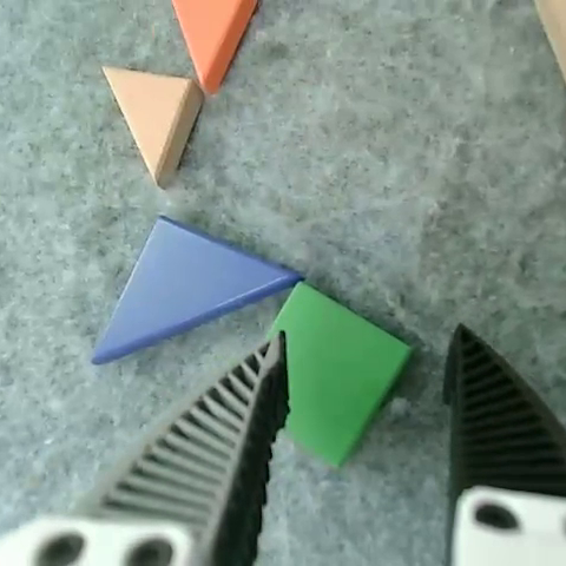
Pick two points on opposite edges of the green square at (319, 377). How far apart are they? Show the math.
True size ~ 3.4 cm
Edge pixels: (287, 431), (357, 315)
Size in the image = sqrt((357 - 287)**2 + (431 - 315)**2) = 135 px
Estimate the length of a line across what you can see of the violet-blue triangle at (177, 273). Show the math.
True size ~ 3.3 cm
Edge pixels: (156, 221), (199, 324)
Size in the image = sqrt((199 - 156)**2 + (324 - 221)**2) = 112 px
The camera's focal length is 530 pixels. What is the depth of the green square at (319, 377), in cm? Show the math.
Distance from the camera = focal length * true size / size in the image = 530 * 3.4 / 135 = 13.3 cm
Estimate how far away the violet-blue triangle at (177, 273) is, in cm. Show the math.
Distance from the camera = focal length * true size / size in the image = 530 * 3.3 / 112 = 15.6 cm
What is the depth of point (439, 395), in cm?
13.4
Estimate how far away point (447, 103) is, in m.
0.144
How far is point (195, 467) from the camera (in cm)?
8.8
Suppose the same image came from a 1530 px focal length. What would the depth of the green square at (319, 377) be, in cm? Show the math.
Distance from the camera = focal length * true size / size in the image = 1530 * 3.4 / 135 = 38.5 cm
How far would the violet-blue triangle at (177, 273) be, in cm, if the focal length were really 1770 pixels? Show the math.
Distance from the camera = focal length * true size / size in the image = 1770 * 3.3 / 112 = 52.2 cm
